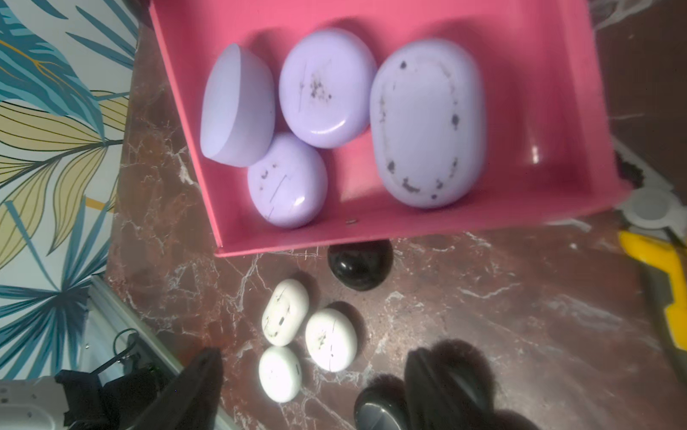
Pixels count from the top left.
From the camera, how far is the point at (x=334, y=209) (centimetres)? About 15.1 centimetres.
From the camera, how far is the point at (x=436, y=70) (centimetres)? About 10.0 centimetres.
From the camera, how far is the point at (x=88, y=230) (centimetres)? About 53.9 centimetres.
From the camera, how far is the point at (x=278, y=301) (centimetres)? About 28.3 centimetres.
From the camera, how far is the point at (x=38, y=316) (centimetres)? About 50.4 centimetres.
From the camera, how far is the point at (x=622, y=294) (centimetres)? About 18.9 centimetres.
